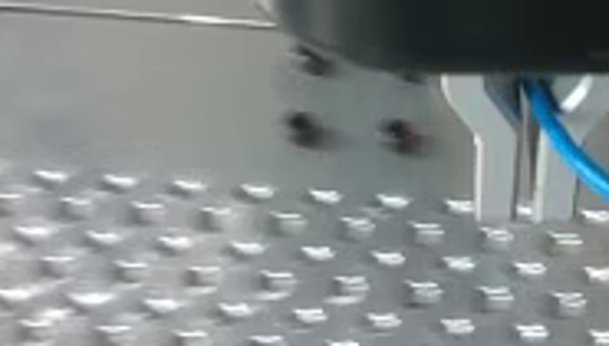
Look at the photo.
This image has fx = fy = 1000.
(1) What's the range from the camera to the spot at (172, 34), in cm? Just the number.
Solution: 34.2
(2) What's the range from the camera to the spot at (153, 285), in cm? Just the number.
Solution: 28.4
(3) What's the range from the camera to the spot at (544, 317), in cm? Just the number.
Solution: 26.7
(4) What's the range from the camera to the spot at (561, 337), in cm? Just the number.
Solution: 26.3
